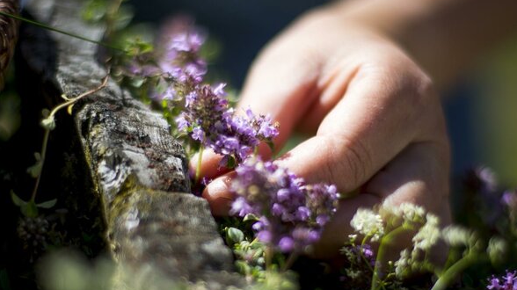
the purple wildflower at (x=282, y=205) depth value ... 16.0 inches
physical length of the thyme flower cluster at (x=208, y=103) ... 2.2 inches
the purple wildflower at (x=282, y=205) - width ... 1.4 inches
